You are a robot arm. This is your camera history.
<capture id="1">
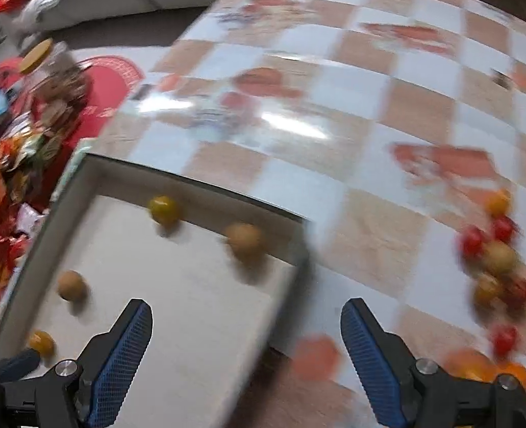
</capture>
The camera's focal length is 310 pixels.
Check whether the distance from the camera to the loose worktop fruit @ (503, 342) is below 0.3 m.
yep
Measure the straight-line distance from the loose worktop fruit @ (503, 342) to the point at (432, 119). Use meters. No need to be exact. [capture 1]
0.18 m
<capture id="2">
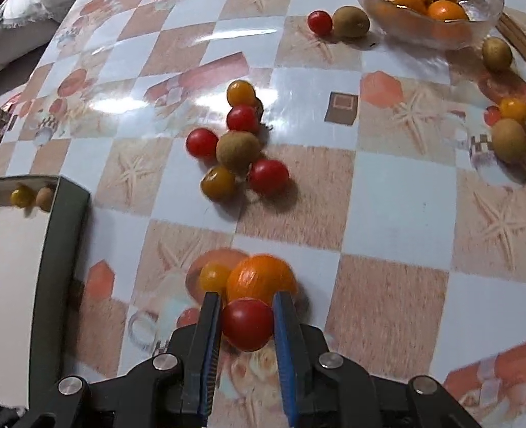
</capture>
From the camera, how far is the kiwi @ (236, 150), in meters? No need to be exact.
0.18 m
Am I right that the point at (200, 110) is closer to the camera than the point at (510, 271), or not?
nope
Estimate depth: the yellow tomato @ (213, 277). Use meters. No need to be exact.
0.17 m
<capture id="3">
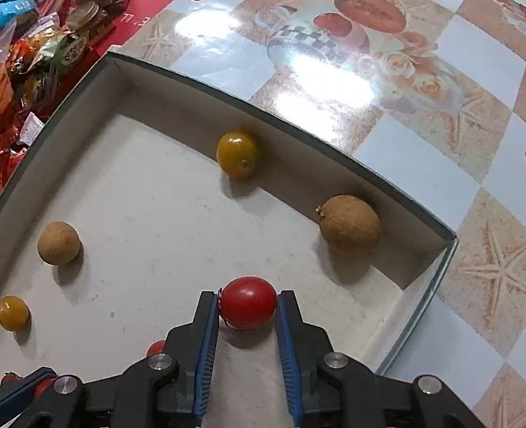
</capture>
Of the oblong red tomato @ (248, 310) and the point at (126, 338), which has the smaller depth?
the oblong red tomato @ (248, 310)
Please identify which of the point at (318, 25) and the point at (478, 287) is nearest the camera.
the point at (478, 287)
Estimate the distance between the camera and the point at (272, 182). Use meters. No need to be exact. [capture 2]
0.18 m
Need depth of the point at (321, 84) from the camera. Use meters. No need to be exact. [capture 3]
0.17 m
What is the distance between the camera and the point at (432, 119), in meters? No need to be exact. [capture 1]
0.23 m
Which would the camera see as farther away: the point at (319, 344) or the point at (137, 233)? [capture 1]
the point at (137, 233)
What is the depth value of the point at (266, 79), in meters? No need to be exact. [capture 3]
0.17 m
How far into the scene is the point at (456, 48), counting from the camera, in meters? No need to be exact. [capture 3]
0.16 m
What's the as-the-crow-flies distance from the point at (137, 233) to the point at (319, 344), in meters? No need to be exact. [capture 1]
0.16 m
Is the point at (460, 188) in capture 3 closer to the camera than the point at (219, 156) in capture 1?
yep
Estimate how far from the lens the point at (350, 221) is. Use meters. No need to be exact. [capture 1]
0.21 m
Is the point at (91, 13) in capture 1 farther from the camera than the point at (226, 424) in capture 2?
yep
